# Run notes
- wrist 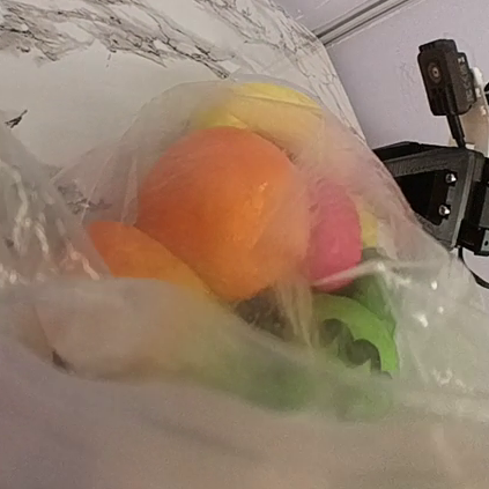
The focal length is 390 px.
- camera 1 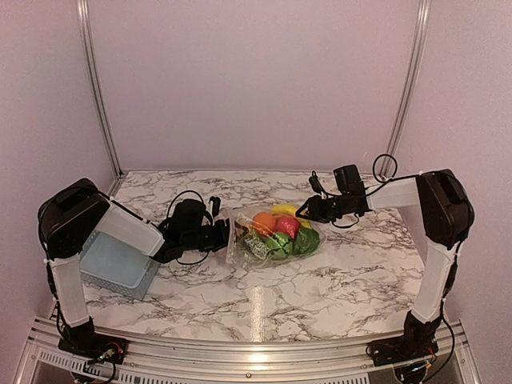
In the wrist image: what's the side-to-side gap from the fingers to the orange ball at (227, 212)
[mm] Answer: 7 mm to the right
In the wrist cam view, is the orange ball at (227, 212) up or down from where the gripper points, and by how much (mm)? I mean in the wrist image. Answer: 34 mm up
